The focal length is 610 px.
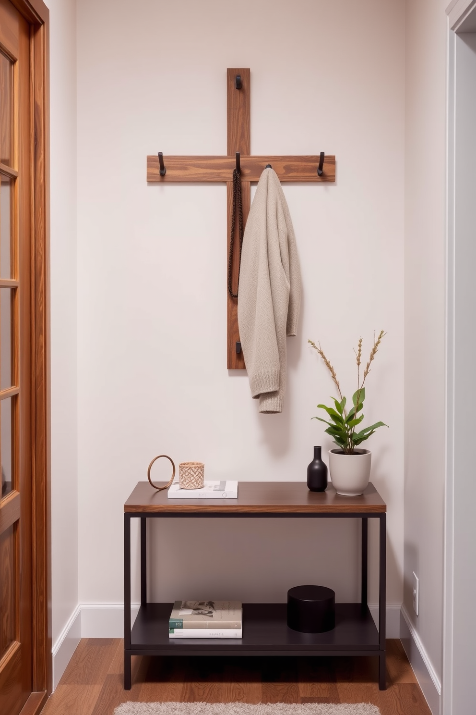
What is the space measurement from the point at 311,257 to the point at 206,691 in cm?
158

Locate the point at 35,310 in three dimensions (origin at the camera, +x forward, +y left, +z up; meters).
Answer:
(1.96, 0.65, 0.15)

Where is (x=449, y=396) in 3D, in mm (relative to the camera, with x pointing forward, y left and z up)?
(1752, -605, -112)

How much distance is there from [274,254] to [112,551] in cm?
131

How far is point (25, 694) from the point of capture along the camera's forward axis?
1915mm

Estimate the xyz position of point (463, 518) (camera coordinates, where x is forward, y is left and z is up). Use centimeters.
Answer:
(175, -64, -46)

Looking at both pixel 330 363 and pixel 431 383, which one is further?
pixel 330 363

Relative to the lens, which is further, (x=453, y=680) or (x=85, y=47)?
(x=85, y=47)

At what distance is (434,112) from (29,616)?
2.05 metres

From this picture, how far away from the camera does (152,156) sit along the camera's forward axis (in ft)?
7.69

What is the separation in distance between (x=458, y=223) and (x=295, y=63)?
41.3 inches

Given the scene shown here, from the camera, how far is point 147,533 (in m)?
2.40

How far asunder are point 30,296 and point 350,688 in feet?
5.45

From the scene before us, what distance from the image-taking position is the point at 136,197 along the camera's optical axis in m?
2.39

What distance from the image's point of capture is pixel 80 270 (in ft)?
7.87

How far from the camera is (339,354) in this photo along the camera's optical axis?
2.39 m

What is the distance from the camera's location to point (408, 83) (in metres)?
2.31

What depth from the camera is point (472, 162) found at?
174 cm

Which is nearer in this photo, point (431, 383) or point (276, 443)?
point (431, 383)

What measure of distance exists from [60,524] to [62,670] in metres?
0.50

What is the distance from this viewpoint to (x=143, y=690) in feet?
6.68
